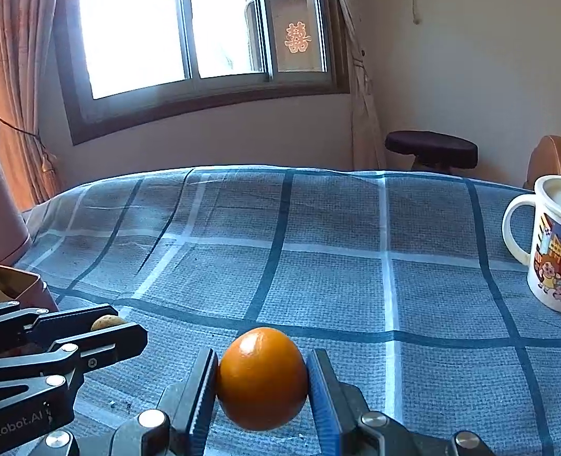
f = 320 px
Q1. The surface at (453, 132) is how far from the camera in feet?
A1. approximately 6.6 feet

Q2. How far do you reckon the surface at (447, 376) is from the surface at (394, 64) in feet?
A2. approximately 8.1 feet

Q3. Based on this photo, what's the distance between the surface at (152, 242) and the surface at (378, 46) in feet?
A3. approximately 8.0 feet

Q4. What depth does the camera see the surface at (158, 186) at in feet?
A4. approximately 1.3 feet

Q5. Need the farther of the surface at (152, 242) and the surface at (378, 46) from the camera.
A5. the surface at (378, 46)

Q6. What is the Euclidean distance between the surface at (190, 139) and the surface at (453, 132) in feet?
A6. approximately 5.8 feet

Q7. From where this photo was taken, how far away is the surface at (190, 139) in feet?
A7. approximately 4.5 feet

